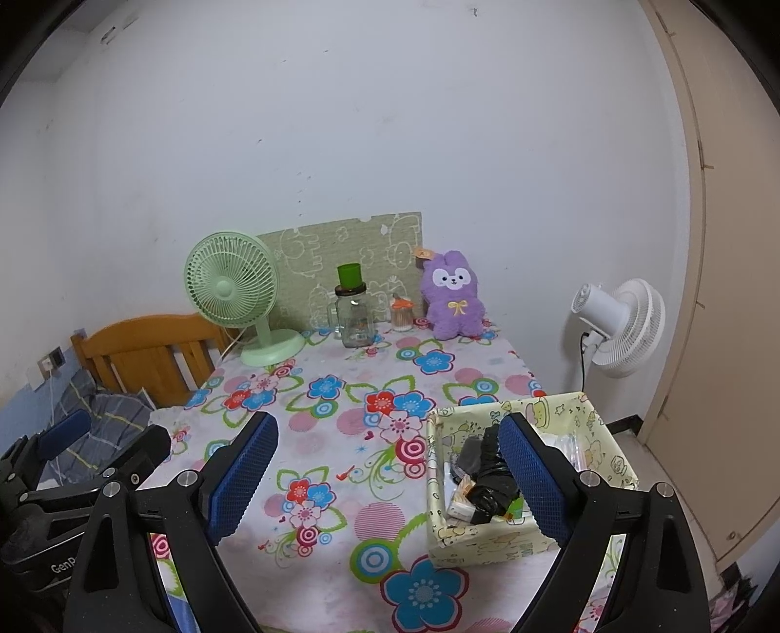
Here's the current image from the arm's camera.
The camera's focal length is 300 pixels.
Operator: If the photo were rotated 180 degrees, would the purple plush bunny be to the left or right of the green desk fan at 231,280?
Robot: left
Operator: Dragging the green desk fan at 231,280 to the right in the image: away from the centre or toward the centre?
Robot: toward the centre
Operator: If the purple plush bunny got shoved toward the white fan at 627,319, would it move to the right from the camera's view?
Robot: yes
